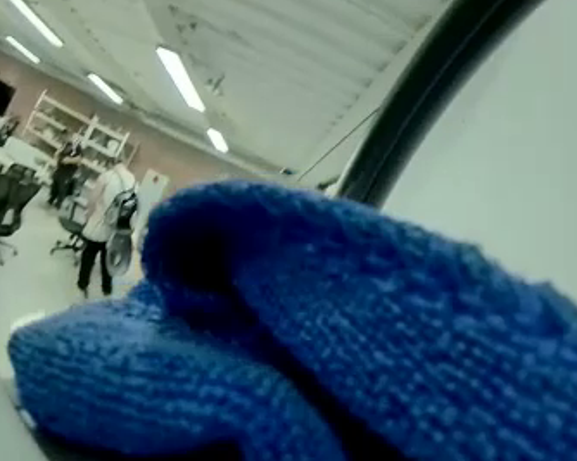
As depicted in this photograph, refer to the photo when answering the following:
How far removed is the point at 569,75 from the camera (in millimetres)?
291

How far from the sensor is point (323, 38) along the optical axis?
139.6 cm

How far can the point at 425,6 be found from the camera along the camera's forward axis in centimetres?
83.6

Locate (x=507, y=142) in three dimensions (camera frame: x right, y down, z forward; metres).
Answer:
(0.512, -0.203, 0.459)

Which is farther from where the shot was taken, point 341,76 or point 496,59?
point 341,76

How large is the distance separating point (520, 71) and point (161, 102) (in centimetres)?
524.2

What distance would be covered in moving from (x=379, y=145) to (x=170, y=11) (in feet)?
8.246

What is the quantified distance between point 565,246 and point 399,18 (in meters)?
1.316

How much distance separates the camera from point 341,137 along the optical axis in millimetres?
2353

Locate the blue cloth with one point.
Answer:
(448, 365)

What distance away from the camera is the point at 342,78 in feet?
5.691

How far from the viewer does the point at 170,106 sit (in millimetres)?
4293

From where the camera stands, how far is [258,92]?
253.7 cm

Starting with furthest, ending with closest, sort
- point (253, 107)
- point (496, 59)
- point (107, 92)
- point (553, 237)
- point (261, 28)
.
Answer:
point (107, 92), point (253, 107), point (261, 28), point (496, 59), point (553, 237)

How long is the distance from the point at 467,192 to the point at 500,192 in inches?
4.55

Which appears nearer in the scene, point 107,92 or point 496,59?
point 496,59

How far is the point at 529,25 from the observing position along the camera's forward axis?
1.336ft

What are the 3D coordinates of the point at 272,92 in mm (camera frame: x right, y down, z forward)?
(-203, -1370, 2423)
